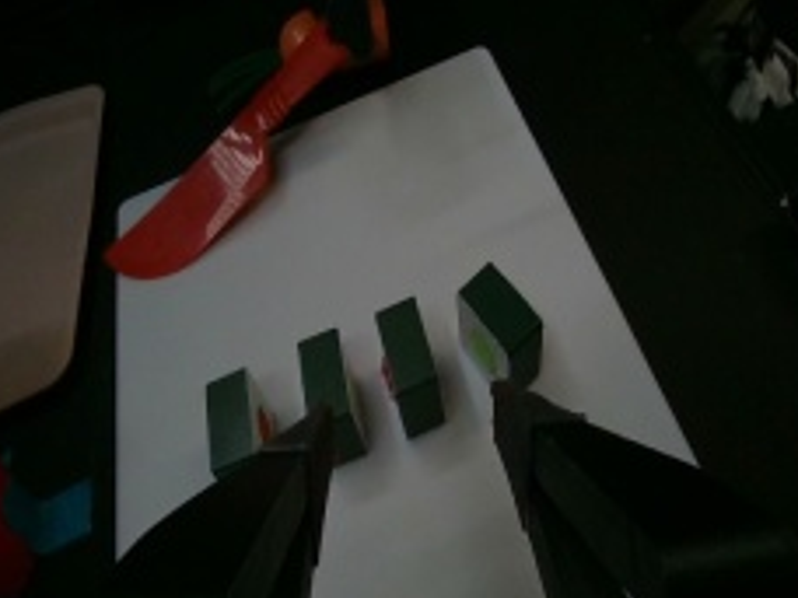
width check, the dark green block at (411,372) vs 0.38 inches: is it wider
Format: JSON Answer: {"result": true}
